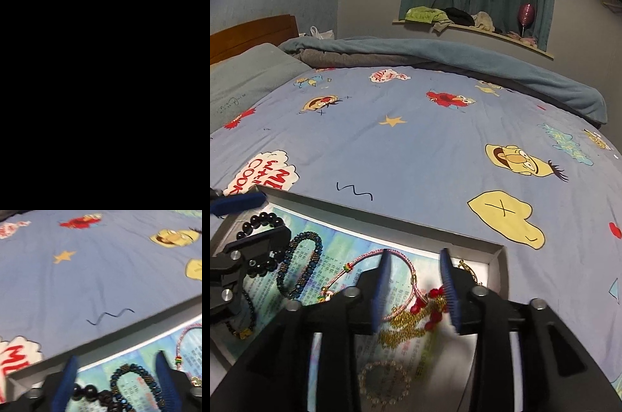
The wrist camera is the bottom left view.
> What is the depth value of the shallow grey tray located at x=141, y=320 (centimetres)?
17.3 cm
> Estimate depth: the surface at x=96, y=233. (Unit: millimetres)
422 mm
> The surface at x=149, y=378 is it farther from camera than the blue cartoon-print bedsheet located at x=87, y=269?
no
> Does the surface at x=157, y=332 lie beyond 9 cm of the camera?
yes
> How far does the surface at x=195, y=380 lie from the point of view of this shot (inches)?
6.0 in
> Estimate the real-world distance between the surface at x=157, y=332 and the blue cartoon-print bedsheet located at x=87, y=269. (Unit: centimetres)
17.7 cm
